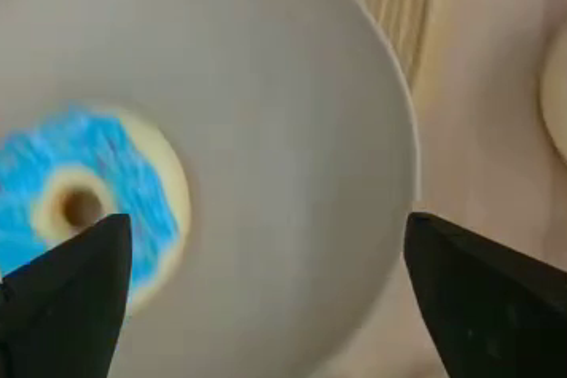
<question>How much reach is still needed along the approach axis to get level with the blue-sprinkled donut at <78, 208>?</question>
<answer>8.7 cm</answer>
<question>Figure out whether the blue-sprinkled donut at <78, 208> lies left or right of the hand.</question>
<answer>left</answer>
